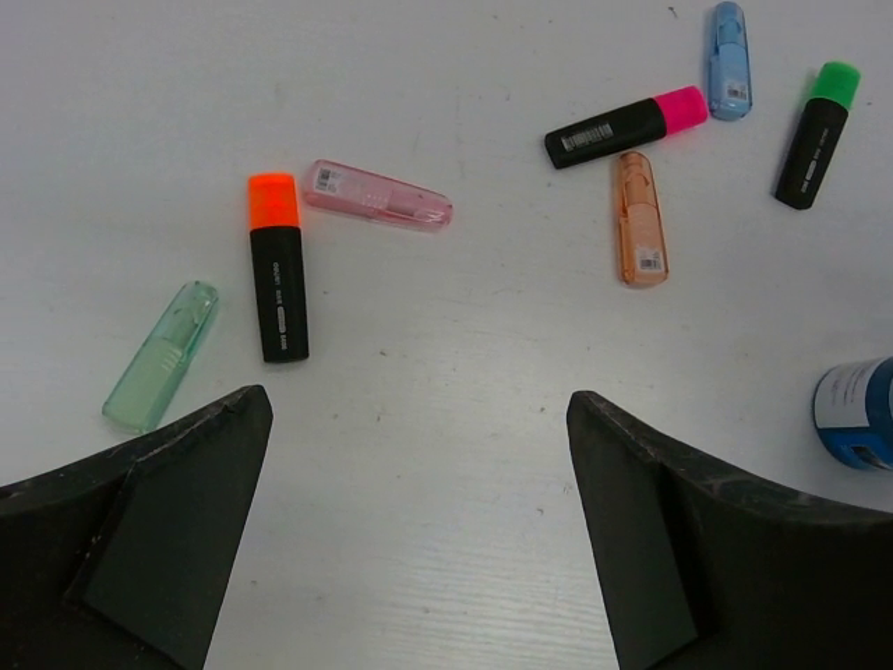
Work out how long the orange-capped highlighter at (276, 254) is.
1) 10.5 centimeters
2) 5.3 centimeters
1
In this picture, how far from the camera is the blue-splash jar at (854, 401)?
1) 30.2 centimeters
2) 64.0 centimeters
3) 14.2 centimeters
1
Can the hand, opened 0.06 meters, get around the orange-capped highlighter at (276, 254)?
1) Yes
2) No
1
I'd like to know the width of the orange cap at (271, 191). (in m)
0.025 meters
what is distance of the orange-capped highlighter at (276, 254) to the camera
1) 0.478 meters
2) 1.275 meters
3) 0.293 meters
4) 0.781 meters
3
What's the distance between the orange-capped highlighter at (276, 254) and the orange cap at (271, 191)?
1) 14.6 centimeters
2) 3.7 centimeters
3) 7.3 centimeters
2
